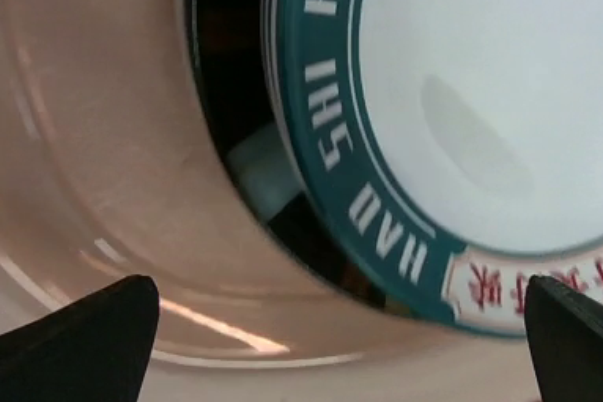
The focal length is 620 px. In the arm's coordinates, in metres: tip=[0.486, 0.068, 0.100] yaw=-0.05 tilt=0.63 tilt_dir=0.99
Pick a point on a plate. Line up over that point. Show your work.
Plate: pixel (553, 63)
Spot straight below the gripper: (283, 212)
Error right in the image ≈ 0.096 m
Error up in the image ≈ 0.044 m
Image right, in the arm's axes = (cos(yaw), sin(yaw)) = (cos(-0.05), sin(-0.05)) = (0.999, -0.050)
Image up, in the arm's axes = (-sin(yaw), cos(yaw)) = (0.050, 0.999)
Move = error right · image right + error up · image up = 0.096 · (0.999, -0.050) + 0.044 · (0.050, 0.999) = (0.098, 0.039) m
Target = tip + move = (0.486, 0.068) + (0.098, 0.039) = (0.584, 0.107) m
Length of the move = √(0.098² + 0.039²) = 0.105 m
Lined up before the move (within 0.02 m)? 0.105 ≥ 0.02, so no
